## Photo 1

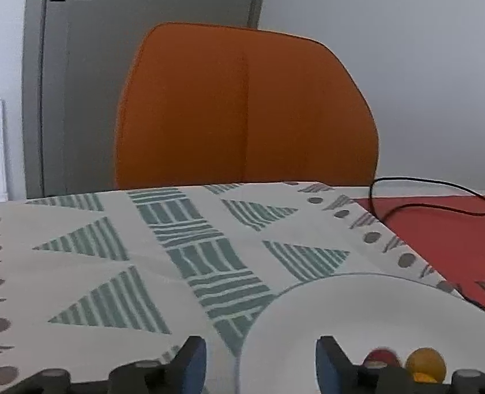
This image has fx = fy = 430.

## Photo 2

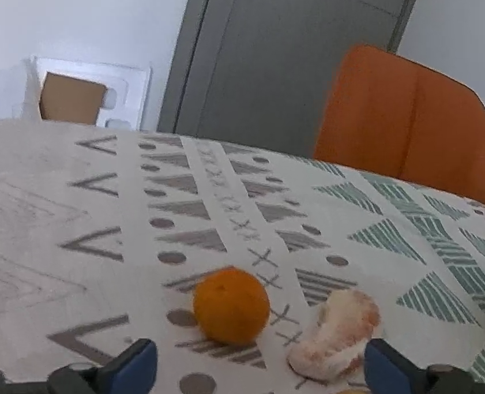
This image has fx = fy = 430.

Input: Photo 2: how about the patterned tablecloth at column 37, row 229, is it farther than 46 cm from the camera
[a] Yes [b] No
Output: b
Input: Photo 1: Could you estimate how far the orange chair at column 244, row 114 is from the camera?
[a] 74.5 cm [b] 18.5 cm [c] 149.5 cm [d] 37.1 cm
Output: a
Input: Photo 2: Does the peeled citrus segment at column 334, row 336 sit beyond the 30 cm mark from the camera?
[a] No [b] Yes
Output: a
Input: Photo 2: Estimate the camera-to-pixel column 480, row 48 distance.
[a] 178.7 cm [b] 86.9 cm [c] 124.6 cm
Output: c
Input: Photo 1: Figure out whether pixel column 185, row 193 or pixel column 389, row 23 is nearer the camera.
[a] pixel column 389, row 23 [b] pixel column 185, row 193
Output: b
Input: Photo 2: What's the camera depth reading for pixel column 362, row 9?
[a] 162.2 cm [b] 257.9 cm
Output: a
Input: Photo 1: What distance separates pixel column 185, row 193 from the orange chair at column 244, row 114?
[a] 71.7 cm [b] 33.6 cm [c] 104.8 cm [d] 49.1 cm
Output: b
